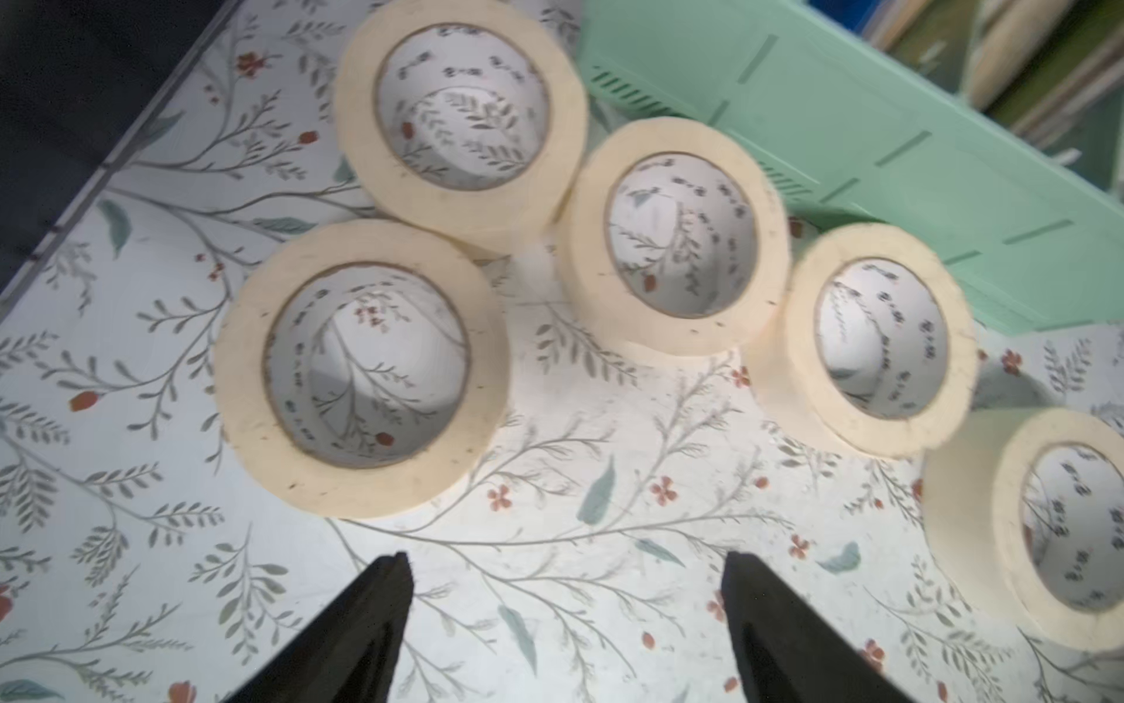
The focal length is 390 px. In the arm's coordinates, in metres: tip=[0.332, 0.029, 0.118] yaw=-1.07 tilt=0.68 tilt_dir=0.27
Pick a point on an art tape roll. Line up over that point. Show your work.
Art tape roll: pixel (365, 359)
Where the gripper would land: (524, 499)
Error right in the image ~ -0.080 m
Error up in the image ~ 0.064 m
Image right, in the arm's axes = (cos(yaw), sin(yaw)) = (cos(-1.07), sin(-1.07)) = (0.480, -0.877)
Image up, in the arm's axes = (-sin(yaw), cos(yaw)) = (0.877, 0.480)
Move = error right * image right + error up * image up = -0.080 * (0.480, -0.877) + 0.064 * (0.877, 0.480) = (0.018, 0.101) m
New position = tip + move = (0.332, 0.029) + (0.018, 0.101) = (0.350, 0.130) m
Length of the move = sqrt(0.018**2 + 0.101**2) = 0.103 m
Lined up to begin with (within 0.02 m)? 0.103 >= 0.02, so no
